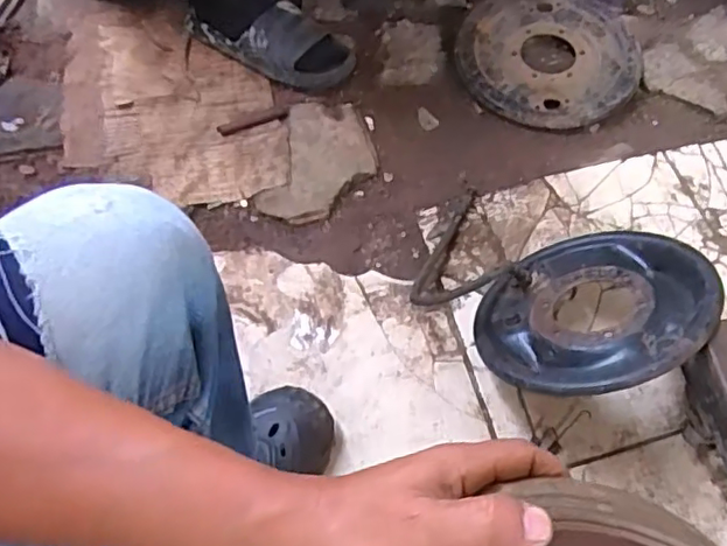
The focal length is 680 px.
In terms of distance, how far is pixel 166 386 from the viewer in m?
0.398

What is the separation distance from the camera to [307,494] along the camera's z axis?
12.29 inches

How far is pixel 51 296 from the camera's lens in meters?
0.359

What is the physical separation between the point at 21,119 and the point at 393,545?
94.1 centimetres

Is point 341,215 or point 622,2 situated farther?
point 622,2

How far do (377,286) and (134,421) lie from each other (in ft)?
1.895

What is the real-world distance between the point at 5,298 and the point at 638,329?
22.29 inches

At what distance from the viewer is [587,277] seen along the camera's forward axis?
79.5 cm

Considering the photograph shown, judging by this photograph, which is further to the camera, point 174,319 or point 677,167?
point 677,167

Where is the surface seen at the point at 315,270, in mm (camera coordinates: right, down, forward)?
(-59, -6, 904)

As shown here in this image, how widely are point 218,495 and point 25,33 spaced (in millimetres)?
1051

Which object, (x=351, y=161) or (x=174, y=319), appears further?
(x=351, y=161)

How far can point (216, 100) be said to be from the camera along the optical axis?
1049 millimetres

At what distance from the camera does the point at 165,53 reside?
1086 millimetres

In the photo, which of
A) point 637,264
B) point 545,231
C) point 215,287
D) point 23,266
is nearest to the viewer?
point 23,266

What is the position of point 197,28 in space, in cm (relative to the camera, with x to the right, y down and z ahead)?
(-25.9, -39.0, 109.3)

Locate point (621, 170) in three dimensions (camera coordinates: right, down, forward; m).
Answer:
(0.387, -0.153, 0.966)

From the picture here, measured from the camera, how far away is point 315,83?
106.4 centimetres

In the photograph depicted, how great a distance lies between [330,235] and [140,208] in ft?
1.813

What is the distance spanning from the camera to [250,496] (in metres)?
0.310

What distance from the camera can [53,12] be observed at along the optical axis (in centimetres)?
114.2

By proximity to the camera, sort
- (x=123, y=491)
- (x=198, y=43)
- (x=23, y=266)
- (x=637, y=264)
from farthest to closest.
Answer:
(x=198, y=43)
(x=637, y=264)
(x=23, y=266)
(x=123, y=491)

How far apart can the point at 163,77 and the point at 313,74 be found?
22.1 centimetres
